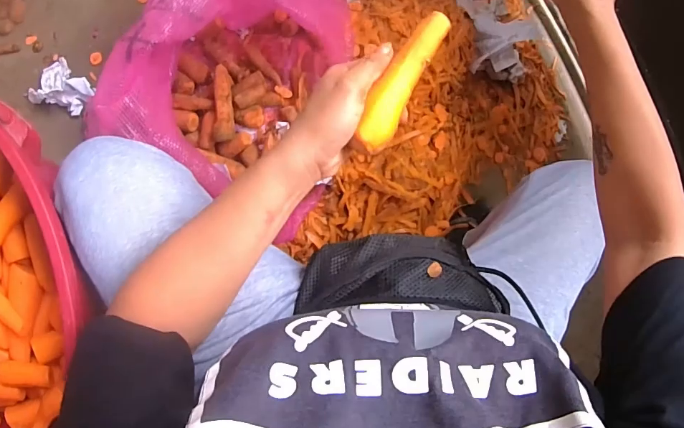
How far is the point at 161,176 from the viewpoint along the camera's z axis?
372mm

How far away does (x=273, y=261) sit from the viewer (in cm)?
46.7

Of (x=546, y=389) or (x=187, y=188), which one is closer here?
(x=546, y=389)

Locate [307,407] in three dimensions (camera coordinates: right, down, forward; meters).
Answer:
(-0.019, 0.107, 0.225)

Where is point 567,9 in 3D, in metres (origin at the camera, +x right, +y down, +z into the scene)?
(0.195, -0.171, 0.312)

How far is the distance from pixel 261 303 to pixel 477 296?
0.686ft

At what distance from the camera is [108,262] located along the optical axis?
345 millimetres

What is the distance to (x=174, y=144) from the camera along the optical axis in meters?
0.620

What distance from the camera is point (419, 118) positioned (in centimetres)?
84.3

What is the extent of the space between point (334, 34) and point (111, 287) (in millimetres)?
560

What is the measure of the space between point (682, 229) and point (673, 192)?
0.032 m

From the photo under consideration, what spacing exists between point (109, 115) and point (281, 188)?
0.380 metres

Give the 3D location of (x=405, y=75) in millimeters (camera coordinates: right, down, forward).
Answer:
(51, -109, 334)

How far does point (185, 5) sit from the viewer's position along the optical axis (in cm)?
55.3

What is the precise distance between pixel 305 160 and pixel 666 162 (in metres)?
0.291

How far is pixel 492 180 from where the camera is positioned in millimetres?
1027

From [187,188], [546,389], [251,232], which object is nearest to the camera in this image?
[546,389]

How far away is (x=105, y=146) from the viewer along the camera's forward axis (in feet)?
1.131

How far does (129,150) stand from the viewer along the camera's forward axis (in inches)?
14.16

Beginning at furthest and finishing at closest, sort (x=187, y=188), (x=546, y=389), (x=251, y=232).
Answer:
(x=187, y=188) → (x=251, y=232) → (x=546, y=389)

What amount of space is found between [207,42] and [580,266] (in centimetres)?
79.9
